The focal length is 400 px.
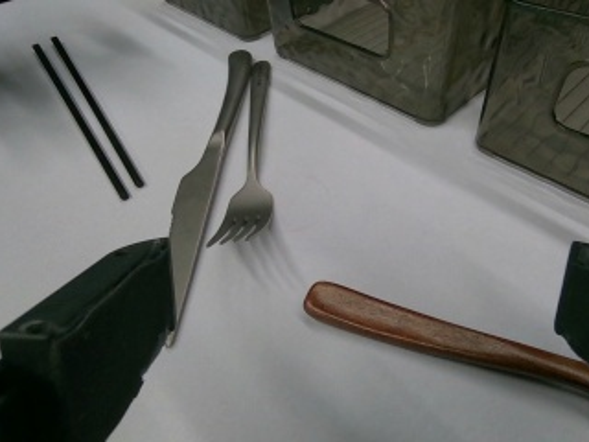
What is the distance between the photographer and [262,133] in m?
0.245

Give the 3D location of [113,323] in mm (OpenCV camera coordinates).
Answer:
(-28, 16, 63)

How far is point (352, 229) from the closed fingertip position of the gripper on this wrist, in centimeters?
7.6

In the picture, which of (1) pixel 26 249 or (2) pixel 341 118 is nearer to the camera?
(1) pixel 26 249

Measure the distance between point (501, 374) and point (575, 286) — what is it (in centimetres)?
6.7

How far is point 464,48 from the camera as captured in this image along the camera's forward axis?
0.202m

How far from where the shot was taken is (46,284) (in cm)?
19.3

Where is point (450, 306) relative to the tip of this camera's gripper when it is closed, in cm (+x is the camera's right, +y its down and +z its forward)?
(4.4, 2.7, 4.2)

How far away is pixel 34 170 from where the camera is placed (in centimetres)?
25.3

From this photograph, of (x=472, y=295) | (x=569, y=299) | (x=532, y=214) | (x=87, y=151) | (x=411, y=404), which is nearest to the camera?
(x=569, y=299)

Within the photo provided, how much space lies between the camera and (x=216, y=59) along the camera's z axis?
0.315 metres

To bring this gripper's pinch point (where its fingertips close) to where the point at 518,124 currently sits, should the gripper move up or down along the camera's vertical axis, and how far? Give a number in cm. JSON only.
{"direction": "up", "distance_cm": 5.3}

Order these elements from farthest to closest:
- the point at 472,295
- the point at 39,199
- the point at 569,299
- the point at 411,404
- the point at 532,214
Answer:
1. the point at 39,199
2. the point at 532,214
3. the point at 472,295
4. the point at 411,404
5. the point at 569,299

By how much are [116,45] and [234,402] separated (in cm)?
33.2

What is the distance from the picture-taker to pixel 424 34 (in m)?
0.194

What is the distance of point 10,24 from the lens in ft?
1.371

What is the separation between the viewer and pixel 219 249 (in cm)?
19.0

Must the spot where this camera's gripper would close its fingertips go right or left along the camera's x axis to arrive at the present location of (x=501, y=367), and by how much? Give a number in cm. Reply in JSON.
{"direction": "right", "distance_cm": 5.5}

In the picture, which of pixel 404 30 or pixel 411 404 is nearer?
pixel 411 404

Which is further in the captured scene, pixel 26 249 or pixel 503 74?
pixel 26 249

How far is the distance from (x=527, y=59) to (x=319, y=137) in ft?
0.367

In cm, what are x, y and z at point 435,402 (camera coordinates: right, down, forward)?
(4.8, 6.1, 13.2)

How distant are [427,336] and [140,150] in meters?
0.198

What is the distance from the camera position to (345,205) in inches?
7.74

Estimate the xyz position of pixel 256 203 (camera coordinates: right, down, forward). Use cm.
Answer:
(-1.8, -0.9, 20.3)

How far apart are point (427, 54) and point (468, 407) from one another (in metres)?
0.164

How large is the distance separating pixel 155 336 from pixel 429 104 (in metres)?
0.195
